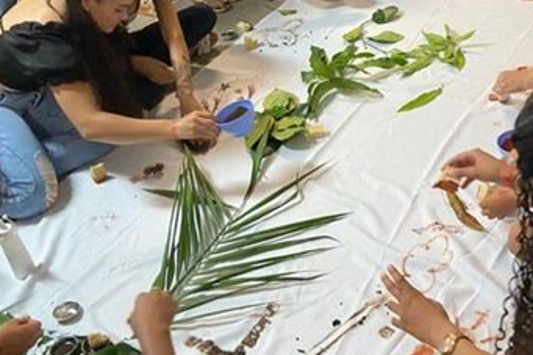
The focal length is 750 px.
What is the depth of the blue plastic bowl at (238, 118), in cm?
243.6
